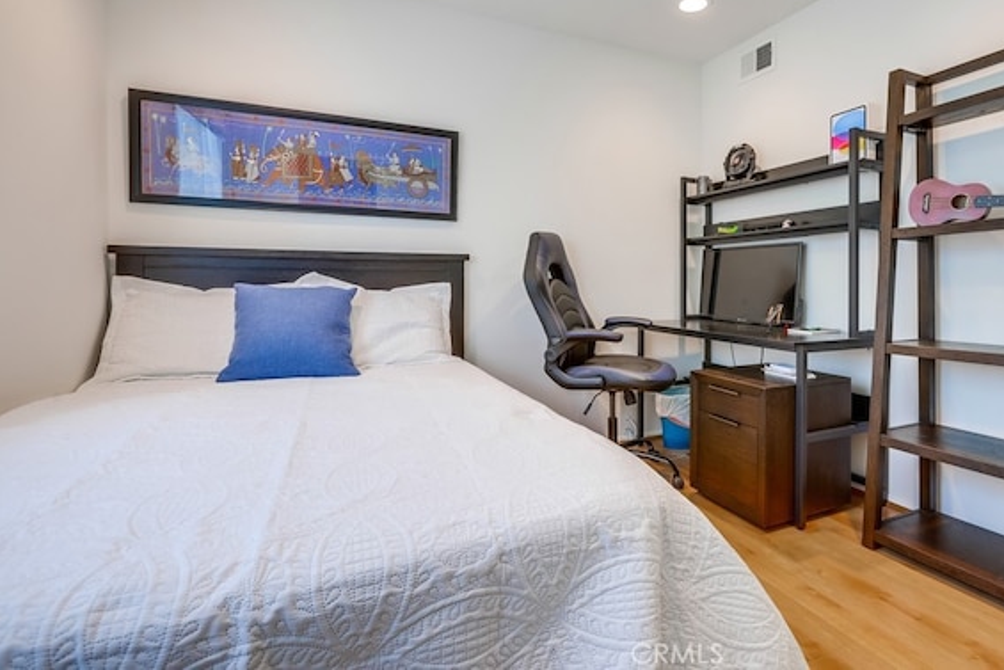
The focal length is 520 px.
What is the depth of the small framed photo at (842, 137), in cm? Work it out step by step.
Opposite edges: (847, 109), (846, 160)
Actual size ≈ 24.8 cm
Size in pixels = √((847 − 846)² + (160 − 109)²) = 51 px
Distance = focal length × actual size / size in pixels = 520 × 24.8 / 51 = 252.9 cm
